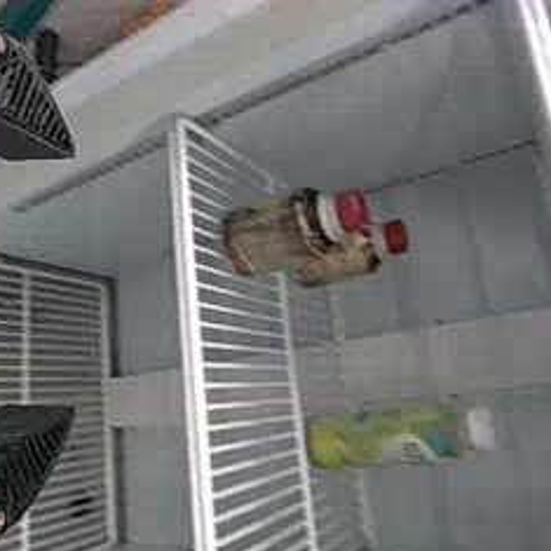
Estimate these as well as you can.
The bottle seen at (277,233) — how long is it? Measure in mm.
roughly 128 millimetres

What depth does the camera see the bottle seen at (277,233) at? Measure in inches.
roughly 17.2 inches

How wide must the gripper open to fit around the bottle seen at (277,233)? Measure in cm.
roughly 5.7 centimetres

